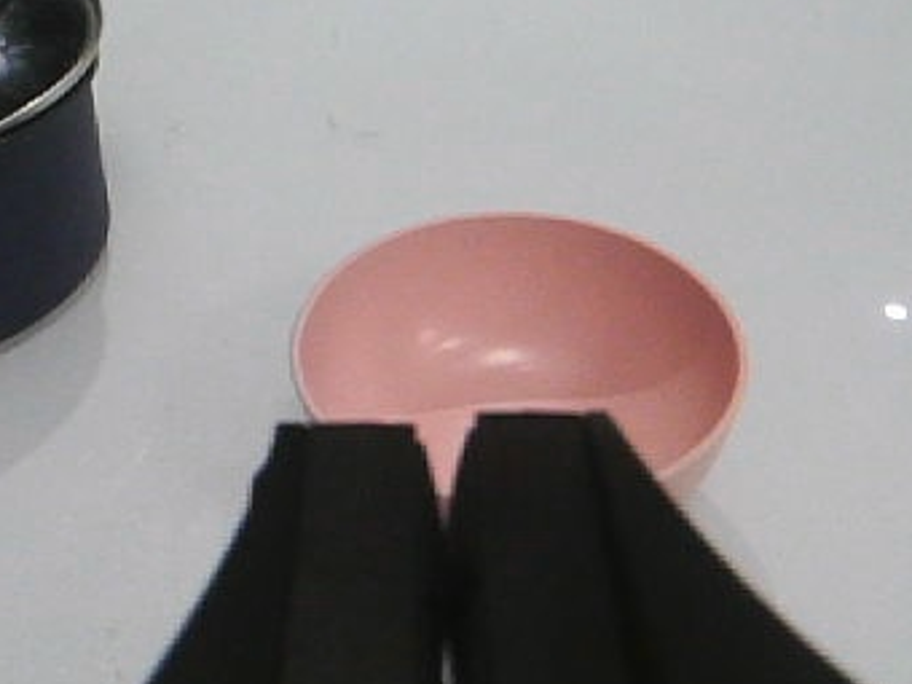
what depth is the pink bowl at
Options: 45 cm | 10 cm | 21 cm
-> 45 cm
